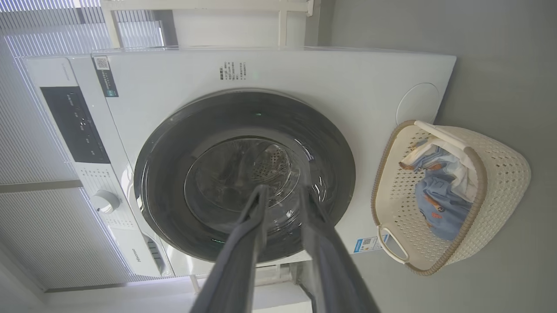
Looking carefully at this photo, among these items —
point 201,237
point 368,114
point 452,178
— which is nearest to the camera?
point 452,178

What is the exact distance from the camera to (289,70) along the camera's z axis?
384mm

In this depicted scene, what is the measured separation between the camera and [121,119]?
15.03 inches

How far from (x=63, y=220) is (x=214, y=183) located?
4.773ft

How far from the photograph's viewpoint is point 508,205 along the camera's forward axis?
0.313 m

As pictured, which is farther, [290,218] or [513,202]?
[290,218]

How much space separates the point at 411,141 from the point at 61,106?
67.5 centimetres

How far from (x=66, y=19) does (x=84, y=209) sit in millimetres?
1036

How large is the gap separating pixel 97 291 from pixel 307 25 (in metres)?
2.327

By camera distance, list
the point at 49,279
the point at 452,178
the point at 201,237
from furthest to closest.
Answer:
the point at 49,279 > the point at 201,237 > the point at 452,178

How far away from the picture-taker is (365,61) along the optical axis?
395 mm

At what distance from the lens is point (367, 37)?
0.769 meters

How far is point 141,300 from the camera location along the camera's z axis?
1534 mm

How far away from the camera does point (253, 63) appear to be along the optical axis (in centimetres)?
37.0

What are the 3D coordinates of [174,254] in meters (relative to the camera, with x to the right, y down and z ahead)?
(-0.273, 0.261, 0.562)

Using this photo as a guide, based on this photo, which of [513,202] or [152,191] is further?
[152,191]

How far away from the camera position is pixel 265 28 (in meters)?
1.064

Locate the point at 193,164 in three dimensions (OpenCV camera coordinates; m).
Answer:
(-0.170, 0.020, 0.433)

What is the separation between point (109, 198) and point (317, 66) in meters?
0.501

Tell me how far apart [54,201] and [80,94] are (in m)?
1.368

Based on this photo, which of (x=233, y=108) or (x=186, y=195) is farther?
(x=186, y=195)

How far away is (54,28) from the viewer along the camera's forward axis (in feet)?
3.027

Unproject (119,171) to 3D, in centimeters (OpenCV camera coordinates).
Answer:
(-32.0, 3.2, 42.9)
